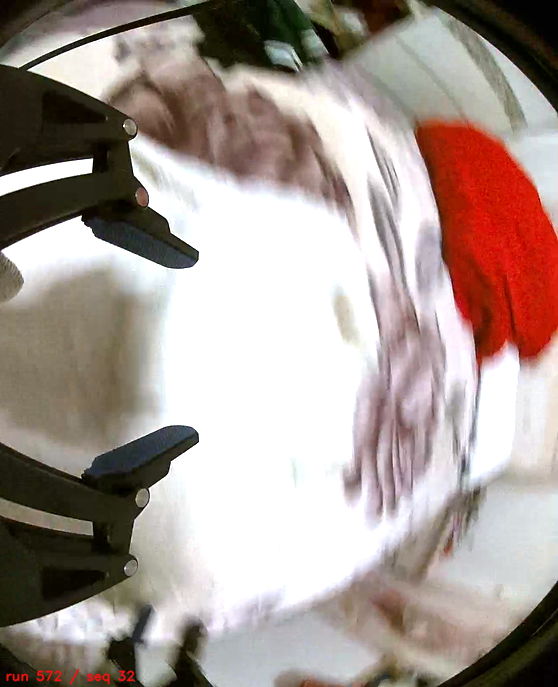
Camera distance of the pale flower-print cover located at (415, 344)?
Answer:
Roughly 39.4 cm from the viewpoint.
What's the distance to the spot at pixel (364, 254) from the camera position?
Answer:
The camera is 32.8 cm from the spot at pixel (364, 254).
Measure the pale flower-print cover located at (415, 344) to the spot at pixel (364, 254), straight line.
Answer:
About 18.4 cm, straight-line.
